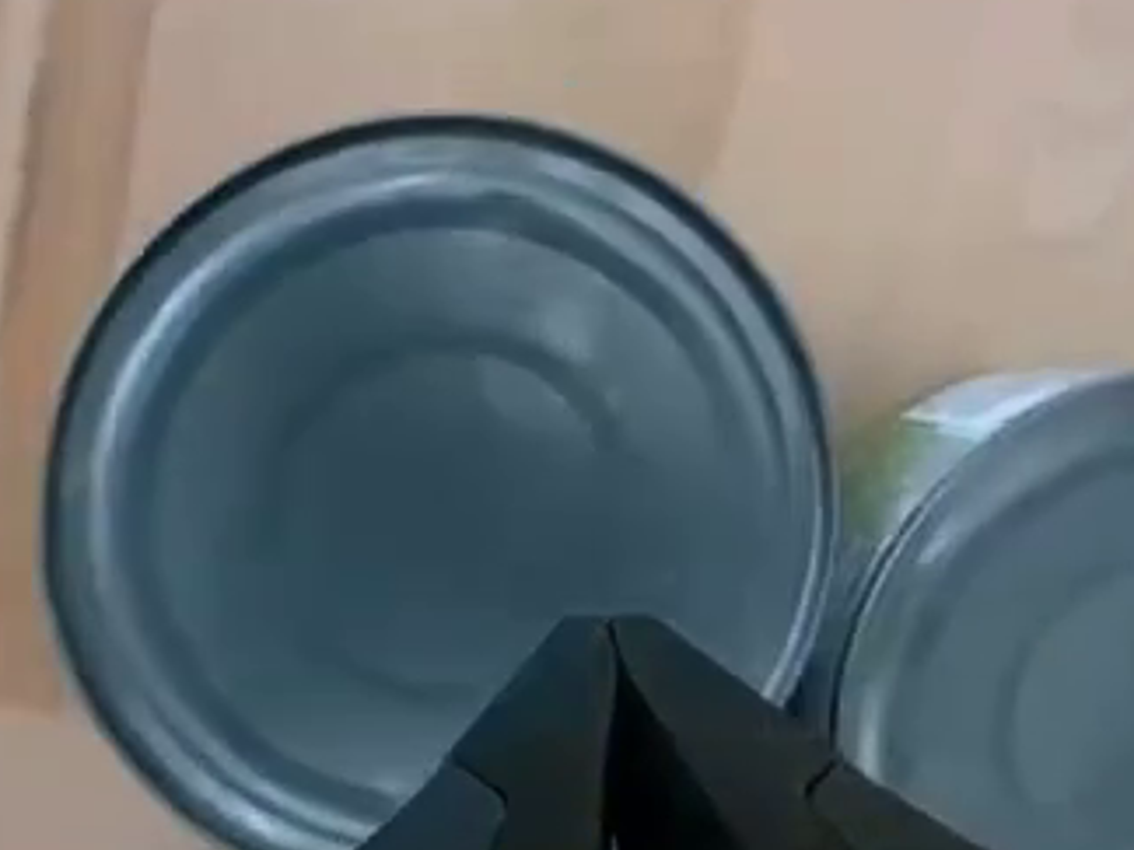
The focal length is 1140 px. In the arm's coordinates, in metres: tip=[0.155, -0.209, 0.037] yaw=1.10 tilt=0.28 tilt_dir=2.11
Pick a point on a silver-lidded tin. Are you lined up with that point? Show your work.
Silver-lidded tin: at (442, 466)
Going straight down, the gripper lands at: (536, 574)
Error right in the image ≈ -0.015 m
Error up in the image ≈ 0.018 m
Image right, in the arm's axes = (cos(yaw), sin(yaw)) = (cos(1.10), sin(1.10)) = (0.454, 0.891)
Image up, in the arm's axes = (-sin(yaw), cos(yaw)) = (-0.891, 0.454)
Move = error right × image right + error up × image up = -0.015 × (0.454, 0.891) + 0.018 × (-0.891, 0.454) = (-0.023, -0.005) m
New position = tip + move = (0.155, -0.209) + (-0.023, -0.005) = (0.132, -0.214) m
Distance to move = √((-0.023)² + (-0.005)²) = 0.024 m
Lined up (within 0.02 m)? 0.024 ≥ 0.02, so no
